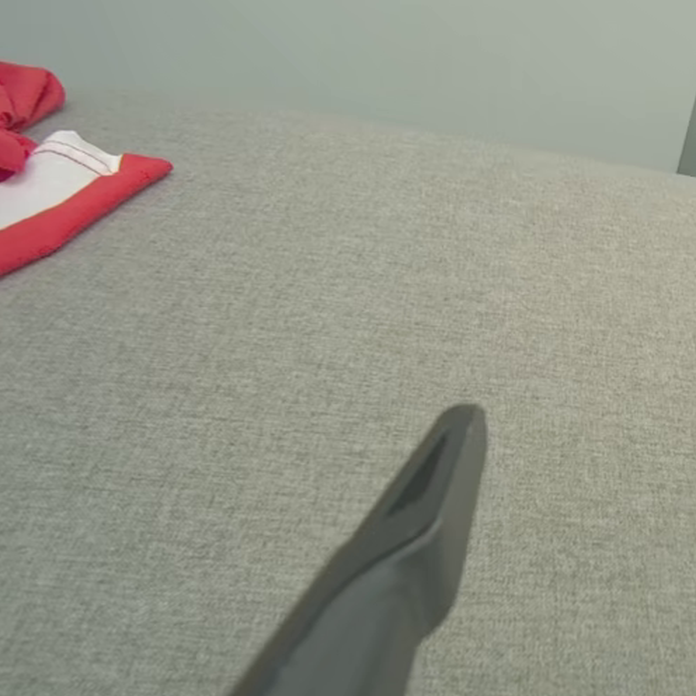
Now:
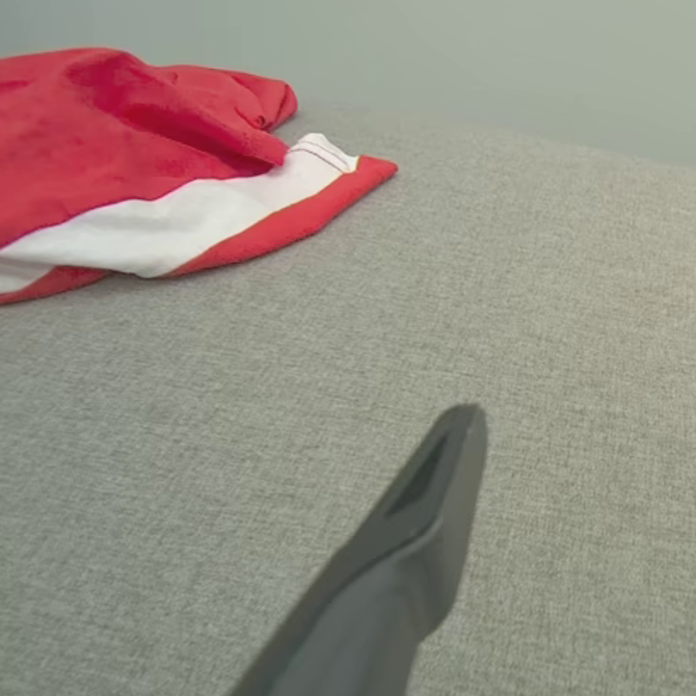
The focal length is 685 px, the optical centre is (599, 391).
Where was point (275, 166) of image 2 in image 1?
[15, 172]
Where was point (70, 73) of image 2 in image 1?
out of view
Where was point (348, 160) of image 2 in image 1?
[109, 160]
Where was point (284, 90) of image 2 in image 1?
[45, 79]
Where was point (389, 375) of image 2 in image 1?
[120, 427]
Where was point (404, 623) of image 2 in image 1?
on the gripper
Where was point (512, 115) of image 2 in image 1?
[359, 97]
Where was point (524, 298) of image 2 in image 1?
[307, 316]
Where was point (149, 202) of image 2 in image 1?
out of view
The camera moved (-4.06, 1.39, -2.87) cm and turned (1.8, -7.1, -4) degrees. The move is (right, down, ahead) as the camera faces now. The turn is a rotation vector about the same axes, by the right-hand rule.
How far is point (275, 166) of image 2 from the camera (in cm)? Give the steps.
Same point in image 1: (15, 172)
Lens distortion: too large to triangulate
Estimated depth: about 33.9 cm
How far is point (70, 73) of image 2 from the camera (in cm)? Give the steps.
Same point in image 1: out of view, so can't triangulate
Estimated depth: about 26.8 cm
